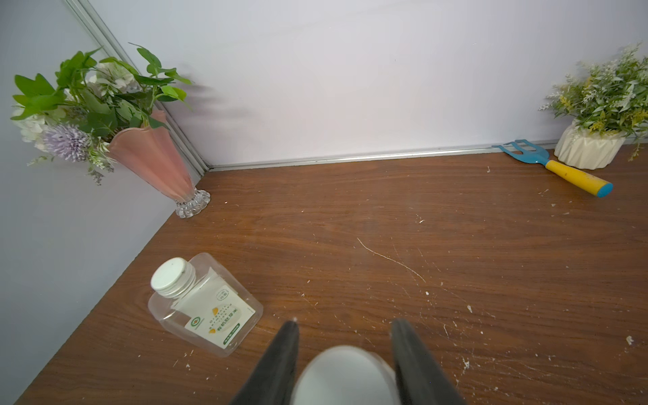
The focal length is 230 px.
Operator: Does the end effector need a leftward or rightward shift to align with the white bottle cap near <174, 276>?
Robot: Left
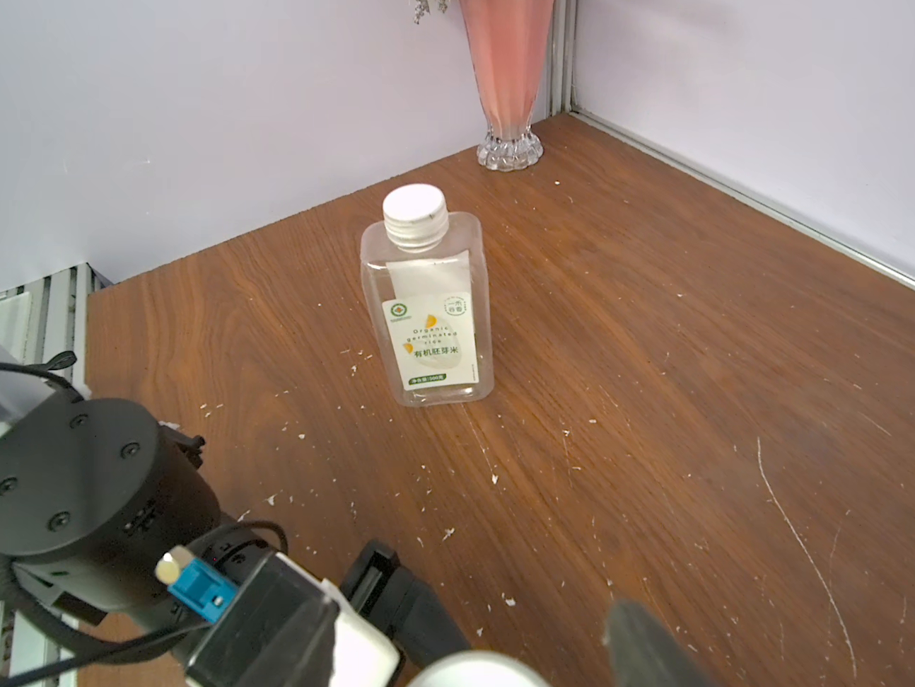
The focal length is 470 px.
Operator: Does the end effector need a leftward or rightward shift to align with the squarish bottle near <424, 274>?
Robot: Left
